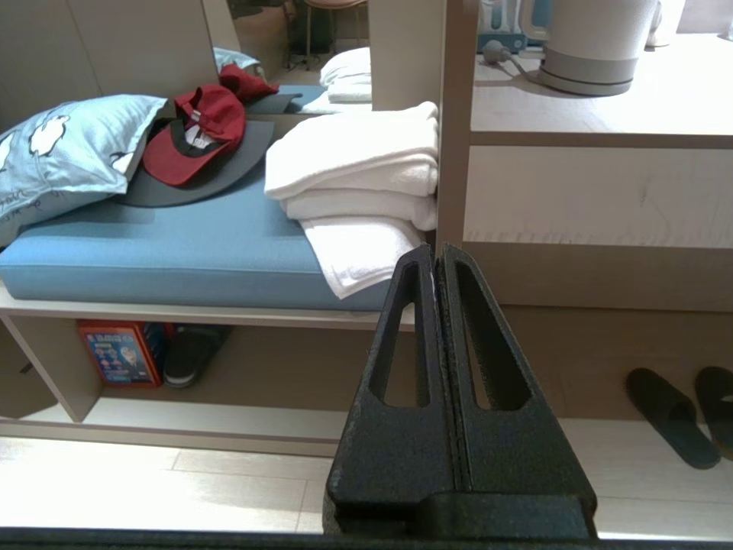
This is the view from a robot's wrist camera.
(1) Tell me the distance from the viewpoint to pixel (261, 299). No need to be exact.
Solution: Its depth is about 0.87 m.
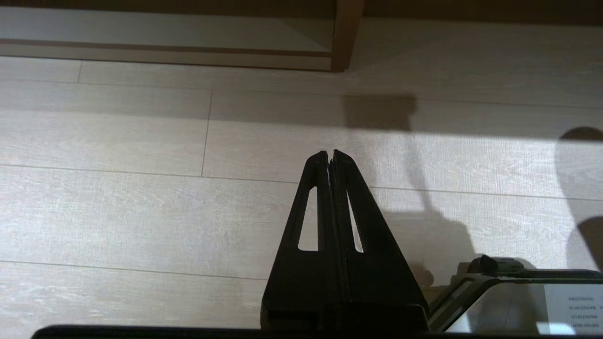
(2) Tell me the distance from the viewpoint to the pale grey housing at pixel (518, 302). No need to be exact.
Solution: Its depth is about 0.36 m.
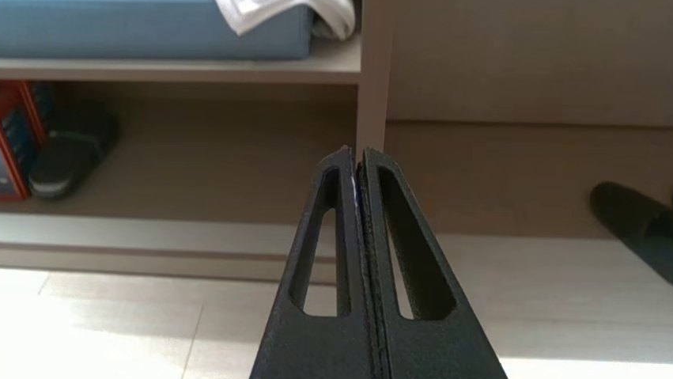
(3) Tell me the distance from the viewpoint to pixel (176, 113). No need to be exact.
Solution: Its depth is about 1.21 m.
